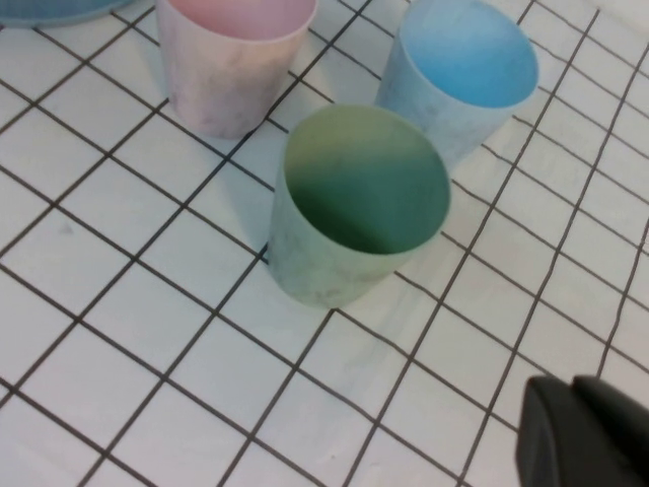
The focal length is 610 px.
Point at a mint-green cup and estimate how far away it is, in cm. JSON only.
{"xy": [363, 185], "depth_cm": 31.8}
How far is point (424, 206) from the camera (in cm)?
29.1
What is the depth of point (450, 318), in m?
0.35
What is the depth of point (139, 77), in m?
0.36
